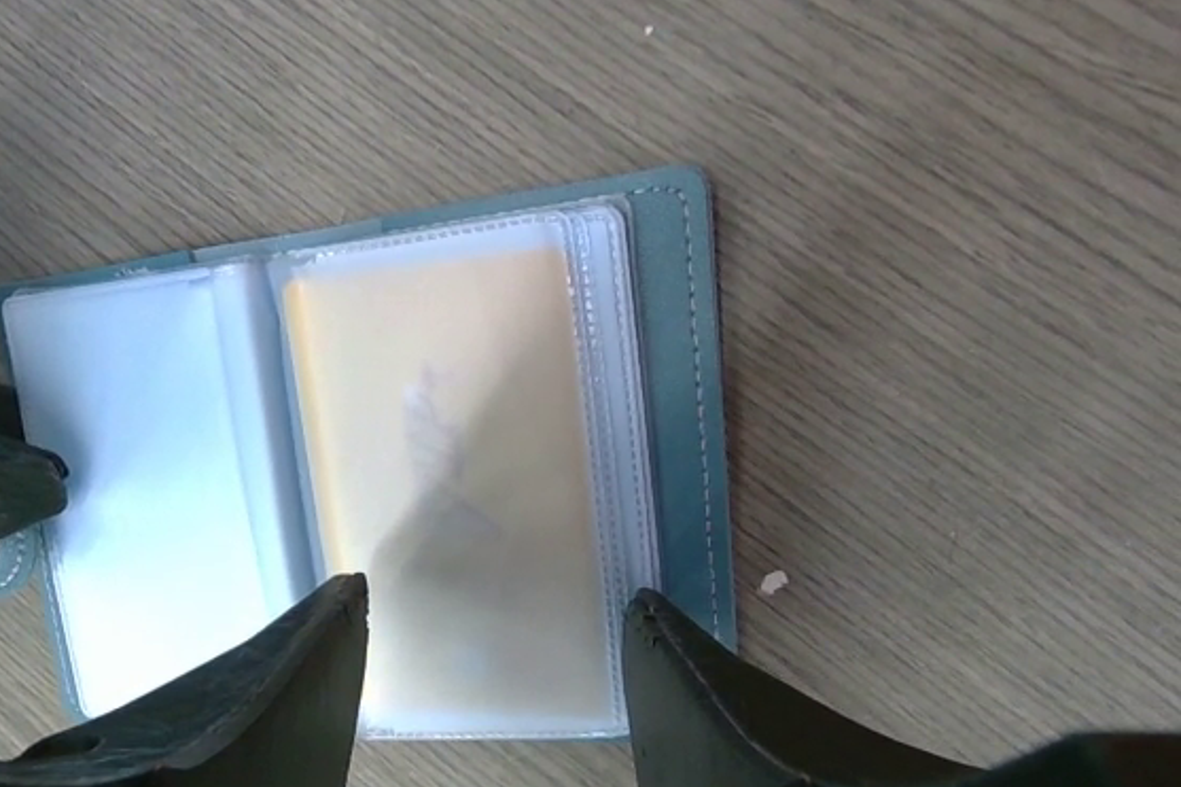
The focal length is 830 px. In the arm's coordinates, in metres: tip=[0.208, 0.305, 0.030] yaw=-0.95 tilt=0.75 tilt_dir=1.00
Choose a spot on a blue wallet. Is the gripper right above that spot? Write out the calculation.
Blue wallet: pixel (456, 404)
Where the gripper would land: (504, 592)
Gap right in the picture ≈ -0.009 m
Gap up in the picture ≈ 0.034 m
Picture right, in the arm's axes = (cos(yaw), sin(yaw)) = (cos(-0.95), sin(-0.95)) = (0.582, -0.813)
Picture up, in the arm's axes = (-sin(yaw), cos(yaw)) = (0.813, 0.582)
Move = gap right × picture right + gap up × picture up = -0.009 × (0.582, -0.813) + 0.034 × (0.813, 0.582) = (0.022, 0.027) m
New position = tip + move = (0.208, 0.305) + (0.022, 0.027) = (0.230, 0.332) m
Length of the move = √(0.022² + 0.027²) = 0.035 m
Lined up (within 0.02 m)? 0.035 ≥ 0.02, so no
